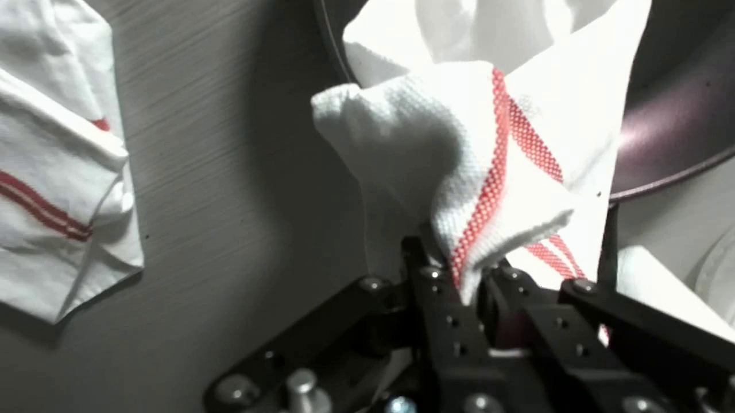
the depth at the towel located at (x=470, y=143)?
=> approx. 5.3 inches
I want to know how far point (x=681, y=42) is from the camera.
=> approx. 10.1 inches
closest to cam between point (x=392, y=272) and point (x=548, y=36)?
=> point (x=392, y=272)
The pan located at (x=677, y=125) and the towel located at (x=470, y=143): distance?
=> approx. 8.2 inches
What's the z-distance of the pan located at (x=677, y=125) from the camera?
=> approx. 10.4 inches
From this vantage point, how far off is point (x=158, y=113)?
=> approx. 11.1 inches
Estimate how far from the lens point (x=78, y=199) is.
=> approx. 11.3 inches
